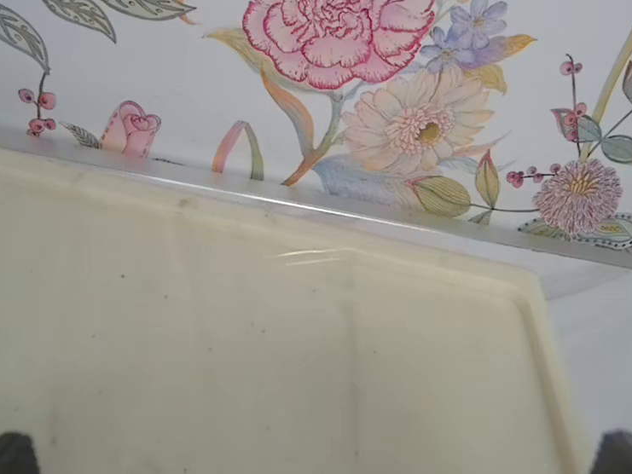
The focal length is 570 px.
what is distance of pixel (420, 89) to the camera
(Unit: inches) roughly 20.1 inches
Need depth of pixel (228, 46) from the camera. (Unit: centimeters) roughly 48.1 centimeters
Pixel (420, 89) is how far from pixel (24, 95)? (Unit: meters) roughly 0.360 meters
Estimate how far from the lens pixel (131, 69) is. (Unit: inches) roughly 19.5 inches
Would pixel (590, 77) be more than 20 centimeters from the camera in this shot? yes
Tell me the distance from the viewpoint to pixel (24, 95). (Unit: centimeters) roughly 51.2 centimeters
